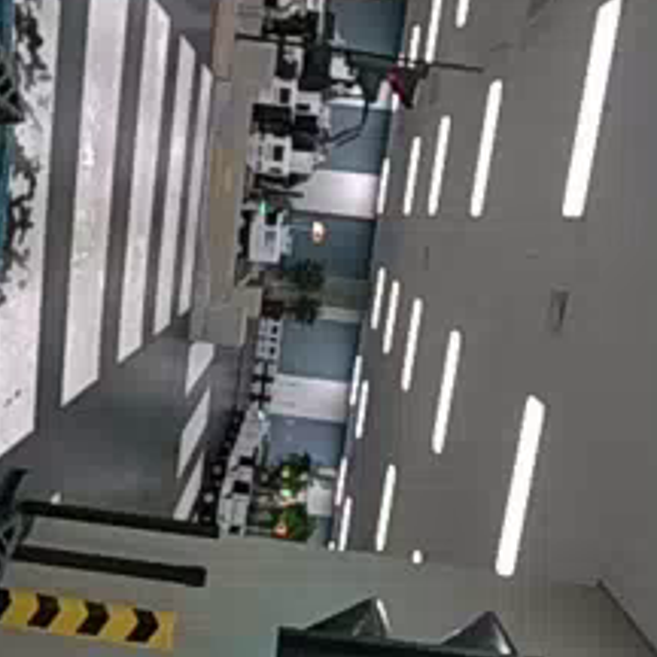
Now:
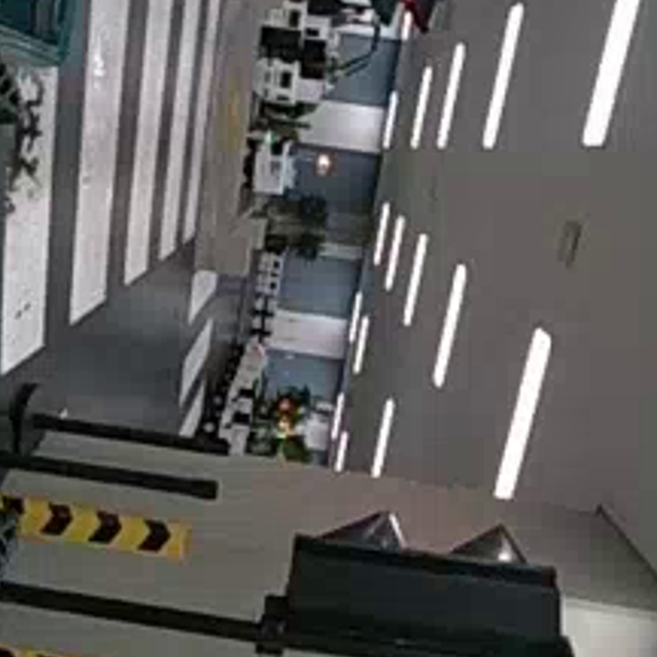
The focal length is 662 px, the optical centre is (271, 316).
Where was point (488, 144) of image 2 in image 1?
[475, 213]
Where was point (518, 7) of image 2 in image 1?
[498, 83]
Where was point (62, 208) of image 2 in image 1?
[53, 293]
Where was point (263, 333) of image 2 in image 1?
[263, 398]
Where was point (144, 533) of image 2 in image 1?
[132, 623]
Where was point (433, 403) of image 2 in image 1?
[433, 471]
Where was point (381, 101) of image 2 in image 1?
[374, 169]
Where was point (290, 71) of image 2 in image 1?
[282, 145]
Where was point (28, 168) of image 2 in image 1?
[20, 259]
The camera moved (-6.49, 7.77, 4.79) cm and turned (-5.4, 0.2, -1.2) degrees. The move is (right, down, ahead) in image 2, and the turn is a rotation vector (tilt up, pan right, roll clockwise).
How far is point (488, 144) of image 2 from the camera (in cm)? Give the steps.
Match in image 1: (475, 213)
Lens distortion: small
With the camera's turn undone = (475, 213) rotated by (5.4, -0.2, 1.2) degrees = (479, 152)
Shift in x = 479 - 488 = -9 px, too small to triangulate
Depth ≈ 631.4 cm
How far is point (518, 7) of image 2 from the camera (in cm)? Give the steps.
Match in image 1: (498, 83)
Lens distortion: small
With the camera's turn undone = (498, 83) rotated by (5.4, -0.2, 1.2) degrees = (510, 16)
Shift in y = 16 - 7 = 9 px, too small to triangulate
Depth ≈ 590.0 cm
